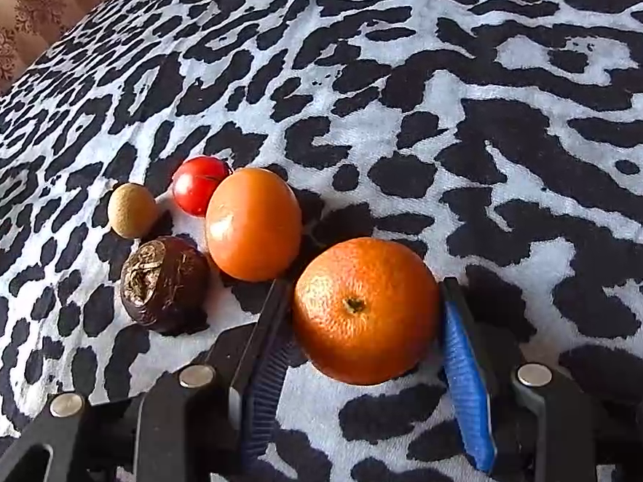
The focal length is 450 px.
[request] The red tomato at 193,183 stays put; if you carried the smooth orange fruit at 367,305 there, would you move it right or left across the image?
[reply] left
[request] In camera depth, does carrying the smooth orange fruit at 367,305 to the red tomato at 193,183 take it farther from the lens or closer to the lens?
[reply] farther
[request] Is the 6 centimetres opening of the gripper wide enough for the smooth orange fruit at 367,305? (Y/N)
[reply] Y
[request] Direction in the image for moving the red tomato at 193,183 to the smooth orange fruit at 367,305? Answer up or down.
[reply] down
